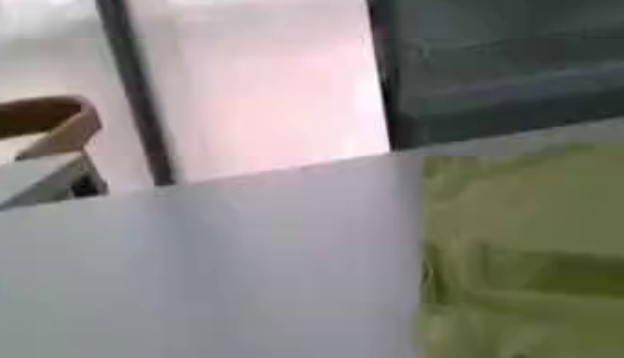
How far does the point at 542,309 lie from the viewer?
0.814ft

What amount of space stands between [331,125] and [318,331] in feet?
4.757

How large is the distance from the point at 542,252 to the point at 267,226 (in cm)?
19.6

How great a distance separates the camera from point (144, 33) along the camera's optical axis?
1732 mm

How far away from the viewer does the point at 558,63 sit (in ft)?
3.485

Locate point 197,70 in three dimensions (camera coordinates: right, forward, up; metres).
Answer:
(-0.296, 1.735, 0.284)

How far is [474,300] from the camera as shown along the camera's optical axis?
0.268m

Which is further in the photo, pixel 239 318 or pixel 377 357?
pixel 239 318

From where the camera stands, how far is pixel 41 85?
72.17 inches

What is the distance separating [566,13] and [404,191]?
43.26 inches

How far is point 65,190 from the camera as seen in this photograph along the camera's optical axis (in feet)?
2.408

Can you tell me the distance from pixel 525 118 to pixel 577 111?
0.122m

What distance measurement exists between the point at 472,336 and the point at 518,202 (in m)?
0.148

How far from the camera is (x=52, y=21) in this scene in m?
1.766

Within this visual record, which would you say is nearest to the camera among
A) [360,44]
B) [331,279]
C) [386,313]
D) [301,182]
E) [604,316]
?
[604,316]

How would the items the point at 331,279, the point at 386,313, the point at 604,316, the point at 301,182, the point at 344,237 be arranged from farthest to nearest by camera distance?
the point at 301,182, the point at 344,237, the point at 331,279, the point at 386,313, the point at 604,316

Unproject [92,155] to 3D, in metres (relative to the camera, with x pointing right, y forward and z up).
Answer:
(-0.613, 1.878, 0.061)

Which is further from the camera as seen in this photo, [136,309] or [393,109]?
[393,109]

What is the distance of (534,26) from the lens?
1.343 meters

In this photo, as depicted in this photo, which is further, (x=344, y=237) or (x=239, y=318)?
(x=344, y=237)

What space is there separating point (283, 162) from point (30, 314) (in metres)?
1.415

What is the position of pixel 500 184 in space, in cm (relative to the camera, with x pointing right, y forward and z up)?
(12.6, 39.3, -0.3)

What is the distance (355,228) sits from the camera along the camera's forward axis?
38.6 centimetres
